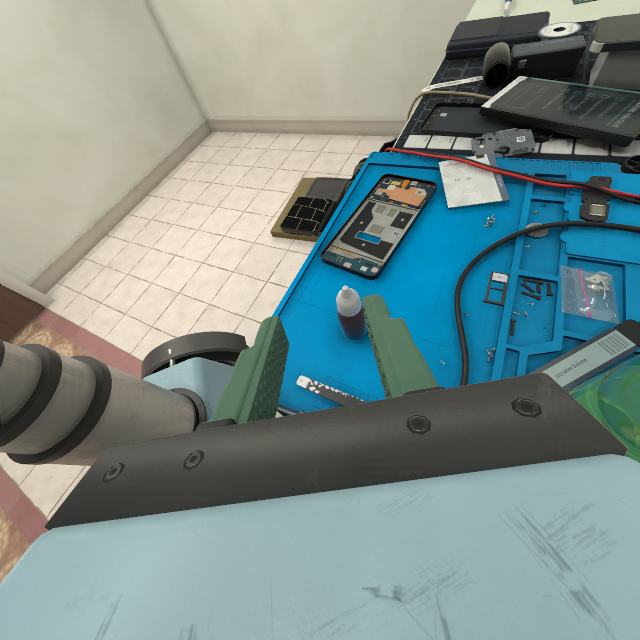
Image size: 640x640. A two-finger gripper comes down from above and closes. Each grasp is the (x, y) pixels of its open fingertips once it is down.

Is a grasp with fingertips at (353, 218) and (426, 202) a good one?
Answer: No

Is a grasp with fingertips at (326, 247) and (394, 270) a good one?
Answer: No

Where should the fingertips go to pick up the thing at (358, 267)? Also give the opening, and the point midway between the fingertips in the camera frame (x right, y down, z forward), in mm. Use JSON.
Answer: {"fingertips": [[351, 212], [414, 234]], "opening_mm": 90, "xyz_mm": [74, -119, 333]}

